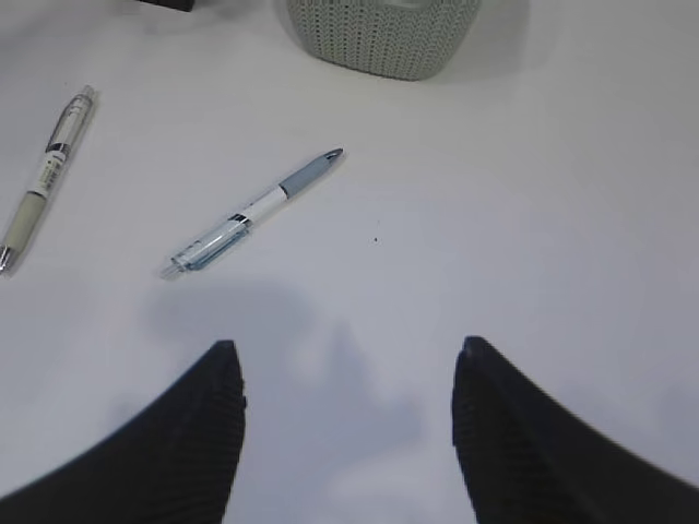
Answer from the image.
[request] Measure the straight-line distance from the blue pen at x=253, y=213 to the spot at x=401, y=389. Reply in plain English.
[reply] The Euclidean distance from the blue pen at x=253, y=213 to the spot at x=401, y=389 measures 0.143 meters.
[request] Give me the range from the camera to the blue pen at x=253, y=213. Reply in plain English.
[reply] The blue pen at x=253, y=213 lies at roughly 0.345 meters from the camera.
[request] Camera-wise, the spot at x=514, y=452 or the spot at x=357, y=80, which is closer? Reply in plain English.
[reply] Measured from the camera, the closer of the spot at x=514, y=452 and the spot at x=357, y=80 is the spot at x=514, y=452.
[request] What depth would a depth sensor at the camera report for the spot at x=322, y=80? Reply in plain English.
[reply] From where the picture was taken, the spot at x=322, y=80 is about 0.416 meters away.
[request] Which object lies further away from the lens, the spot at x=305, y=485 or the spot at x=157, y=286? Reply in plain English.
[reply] Checking the spot at x=305, y=485 against the spot at x=157, y=286, the farther from the camera turns out to be the spot at x=157, y=286.
